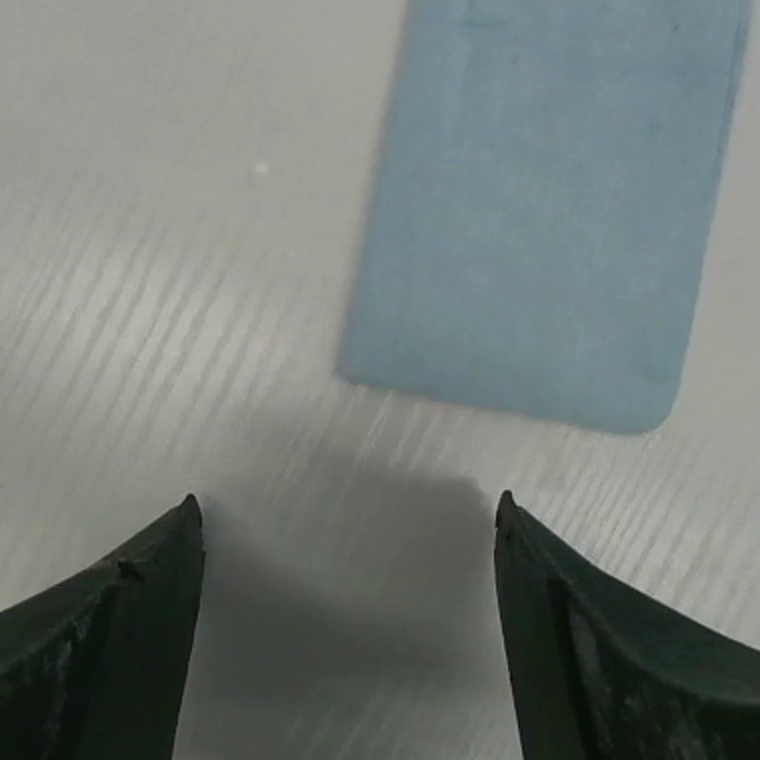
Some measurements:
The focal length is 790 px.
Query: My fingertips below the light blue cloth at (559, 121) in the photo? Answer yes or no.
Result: Yes
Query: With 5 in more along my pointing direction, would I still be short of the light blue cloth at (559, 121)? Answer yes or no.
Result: No
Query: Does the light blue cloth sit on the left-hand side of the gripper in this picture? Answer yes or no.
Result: No
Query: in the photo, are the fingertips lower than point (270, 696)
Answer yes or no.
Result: No
